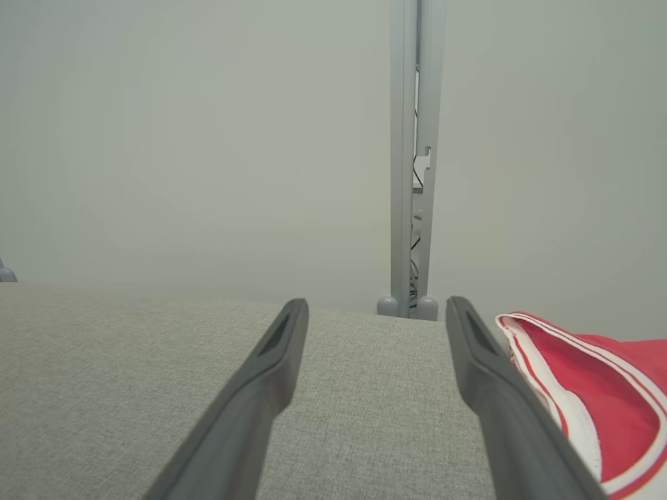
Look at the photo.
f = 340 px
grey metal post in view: Yes
